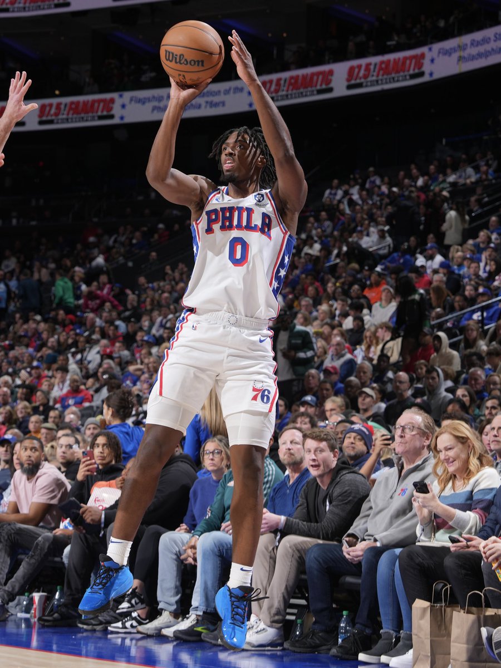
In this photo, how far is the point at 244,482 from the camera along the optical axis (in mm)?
3674

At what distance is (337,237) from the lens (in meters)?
17.5

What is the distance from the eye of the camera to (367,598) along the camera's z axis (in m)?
5.87

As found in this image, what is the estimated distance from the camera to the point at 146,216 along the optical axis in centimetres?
2553

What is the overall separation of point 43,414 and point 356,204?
9598 millimetres

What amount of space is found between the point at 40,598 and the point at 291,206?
199 inches

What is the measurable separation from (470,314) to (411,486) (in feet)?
20.9

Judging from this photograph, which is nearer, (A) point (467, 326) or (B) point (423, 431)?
(B) point (423, 431)

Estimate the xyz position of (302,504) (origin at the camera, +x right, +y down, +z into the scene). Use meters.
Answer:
(0.41, 1.33, 6.73)

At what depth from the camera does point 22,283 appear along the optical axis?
21.4 m

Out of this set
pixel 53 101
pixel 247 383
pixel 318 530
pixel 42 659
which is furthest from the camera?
pixel 53 101

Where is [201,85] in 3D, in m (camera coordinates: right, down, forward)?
(-0.22, -1.12, 3.87)

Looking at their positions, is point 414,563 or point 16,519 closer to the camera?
point 414,563

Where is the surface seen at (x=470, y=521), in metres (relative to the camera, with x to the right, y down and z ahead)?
(1.40, 1.19, 5.47)

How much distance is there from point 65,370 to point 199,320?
1062 cm

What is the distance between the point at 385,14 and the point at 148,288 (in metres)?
11.8

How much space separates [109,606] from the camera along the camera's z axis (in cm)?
345

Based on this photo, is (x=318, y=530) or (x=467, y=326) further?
(x=467, y=326)

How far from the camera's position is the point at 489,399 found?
781 cm

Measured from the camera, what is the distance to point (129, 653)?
5.85m

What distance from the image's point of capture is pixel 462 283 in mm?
12836

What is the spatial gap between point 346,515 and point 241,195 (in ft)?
10.8

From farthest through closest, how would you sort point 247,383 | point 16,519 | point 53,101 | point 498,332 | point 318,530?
point 53,101
point 498,332
point 16,519
point 318,530
point 247,383
